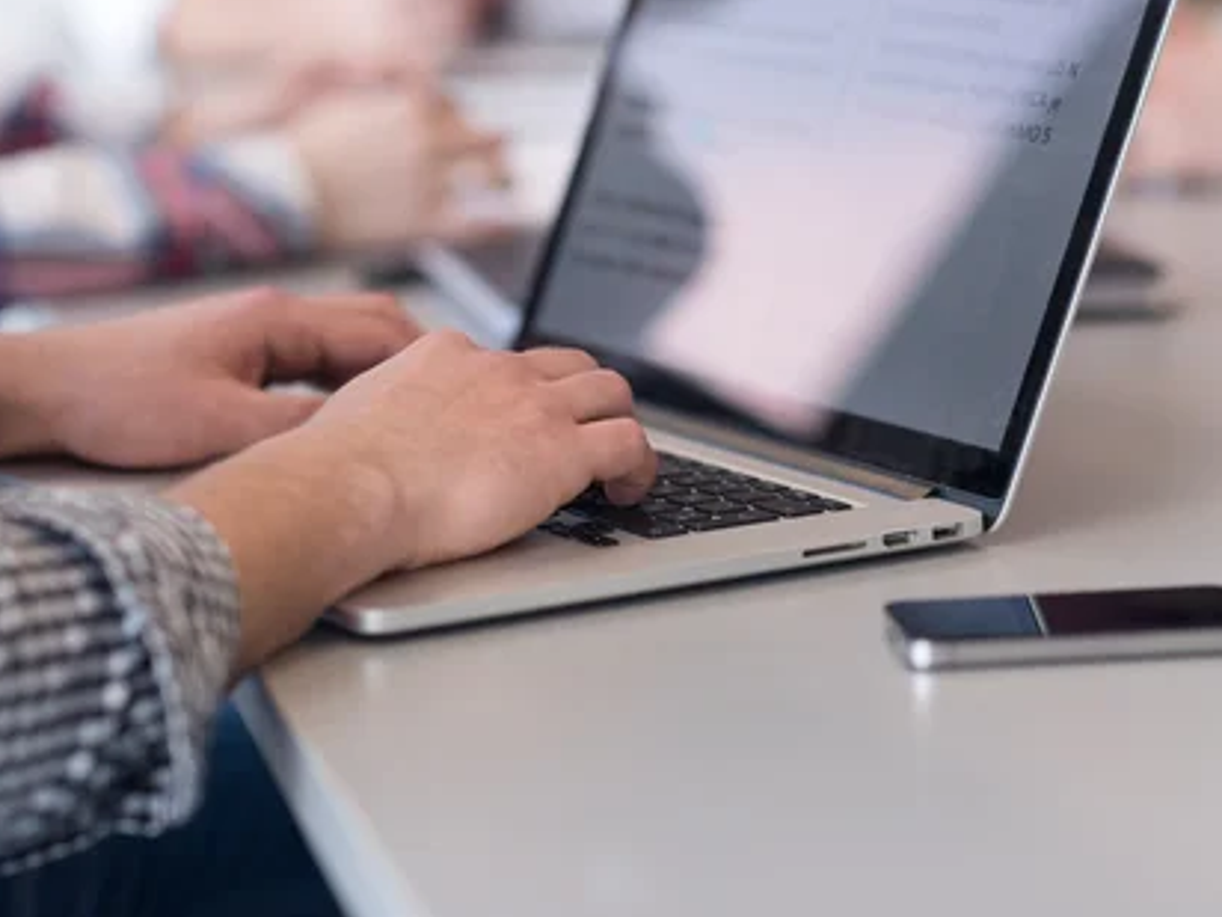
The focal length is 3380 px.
Question: What distance is the smartphone located at (1075, 627) from the camera at in cm? Leave out the unit.
Answer: 99.8

Question: Kindly provide the distance between the smartphone located at (1075, 627) and the laptop keyboard located at (686, 505). Measure in cm. Leave out the unit.
Answer: 15.5

Question: What depth would a depth sensor at the camera report for the laptop hinge located at (787, 455) in cm? Leave out the unit.
Answer: 115.6

